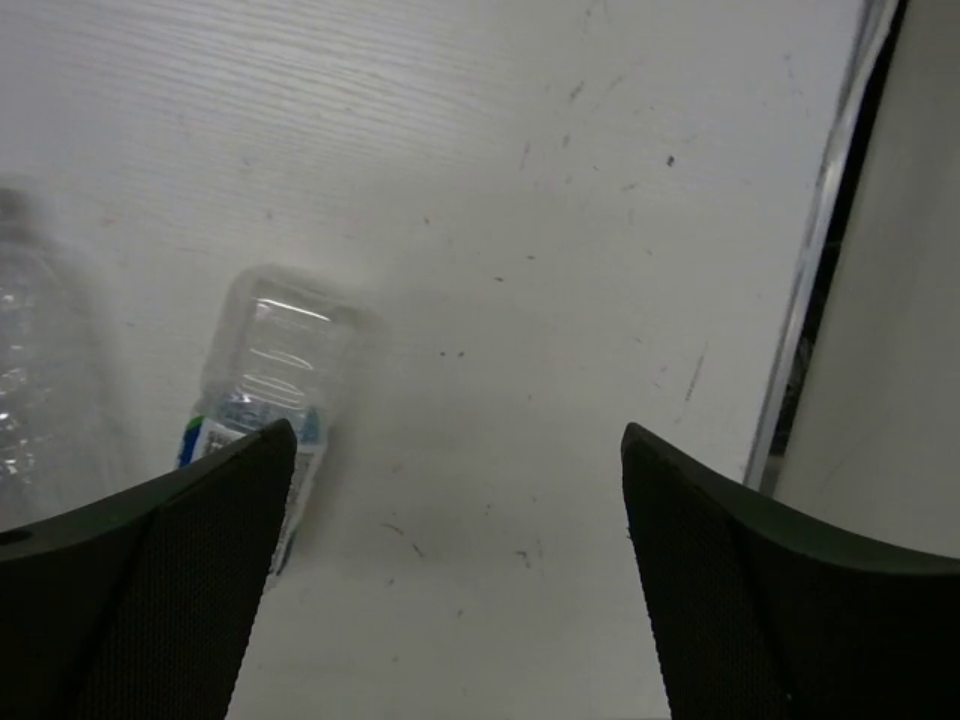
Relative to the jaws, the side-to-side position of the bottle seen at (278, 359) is 4.1 inches to the left.
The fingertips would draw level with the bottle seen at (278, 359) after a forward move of 4.9 inches.
